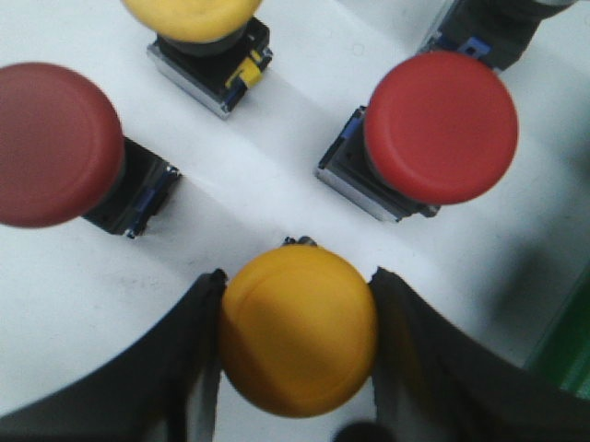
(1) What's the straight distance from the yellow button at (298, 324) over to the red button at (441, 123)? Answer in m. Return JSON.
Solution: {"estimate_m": 0.059}
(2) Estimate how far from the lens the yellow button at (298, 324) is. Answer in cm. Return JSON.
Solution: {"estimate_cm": 10.3}
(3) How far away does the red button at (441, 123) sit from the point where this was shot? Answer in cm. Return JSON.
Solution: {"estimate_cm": 11.0}
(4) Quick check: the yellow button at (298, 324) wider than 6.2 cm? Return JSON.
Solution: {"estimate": false}
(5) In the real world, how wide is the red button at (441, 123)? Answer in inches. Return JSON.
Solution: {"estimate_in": 1.5}
